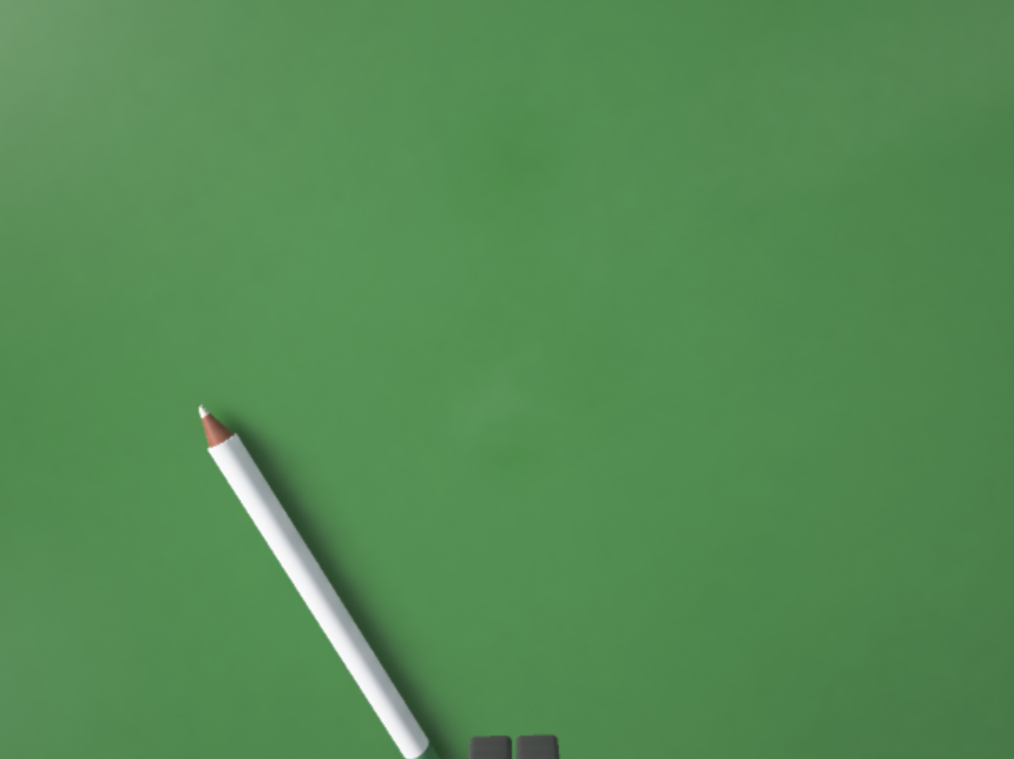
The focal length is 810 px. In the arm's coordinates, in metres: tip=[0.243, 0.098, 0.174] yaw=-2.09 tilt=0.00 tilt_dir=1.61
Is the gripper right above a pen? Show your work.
Pen: at (322, 599)
Where the gripper would land: (512, 560)
Gap right in the image: about -0.050 m
Gap up in the image: about -0.007 m
Image right, in the arm's axes = (cos(yaw), sin(yaw)) = (cos(-2.09), sin(-2.09)) = (-0.496, -0.868)
Image up, in the arm's axes = (-sin(yaw), cos(yaw)) = (0.868, -0.496)
Move = gap right * image right + gap up * image up = -0.050 * (-0.496, -0.868) + (-0.007) * (0.868, -0.496) = (0.019, 0.047) m
Target = tip + move = (0.243, 0.098) + (0.019, 0.047) = (0.262, 0.145) m
Length of the move = sqrt(0.019^2 + 0.047^2) = 0.051 m
Lined up (within 0.02 m)? 0.051 >= 0.02, so no
